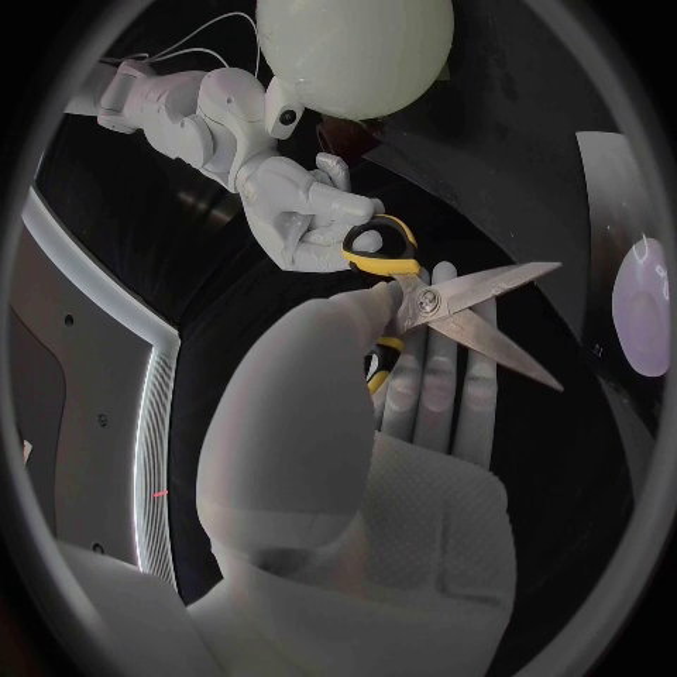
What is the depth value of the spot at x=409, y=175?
About 11.5 inches.

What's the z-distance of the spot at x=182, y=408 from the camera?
About 40.1 inches.

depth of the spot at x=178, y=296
About 47.2 inches.

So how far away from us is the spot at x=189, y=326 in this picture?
About 54.3 inches.

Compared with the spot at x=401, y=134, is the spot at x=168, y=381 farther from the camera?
Yep.

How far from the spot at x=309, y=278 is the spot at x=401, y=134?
About 24.5 inches.

